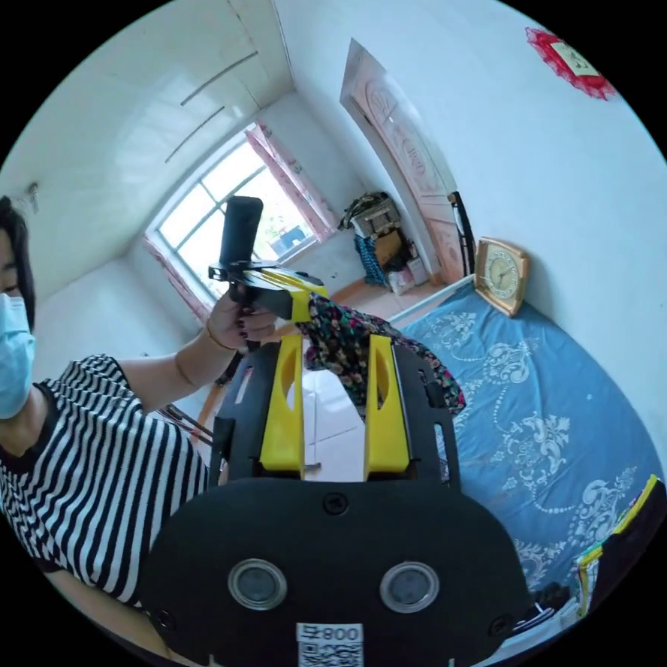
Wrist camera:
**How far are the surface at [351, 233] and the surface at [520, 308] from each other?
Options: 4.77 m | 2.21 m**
2.21 m

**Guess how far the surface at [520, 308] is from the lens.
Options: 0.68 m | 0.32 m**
0.68 m

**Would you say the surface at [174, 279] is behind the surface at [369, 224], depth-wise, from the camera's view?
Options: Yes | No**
Yes

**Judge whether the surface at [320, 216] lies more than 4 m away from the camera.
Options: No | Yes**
No

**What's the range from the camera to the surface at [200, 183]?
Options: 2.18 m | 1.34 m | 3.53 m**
2.18 m

